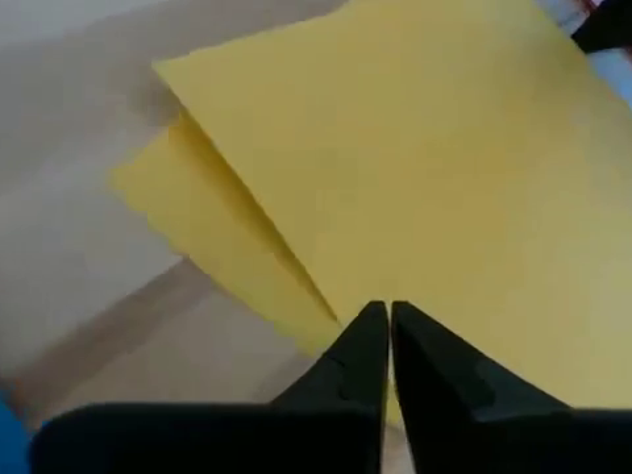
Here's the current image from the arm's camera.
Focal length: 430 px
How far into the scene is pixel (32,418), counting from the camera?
About 0.118 m.

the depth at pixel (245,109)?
About 0.171 m.

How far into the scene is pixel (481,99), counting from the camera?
About 0.215 m.

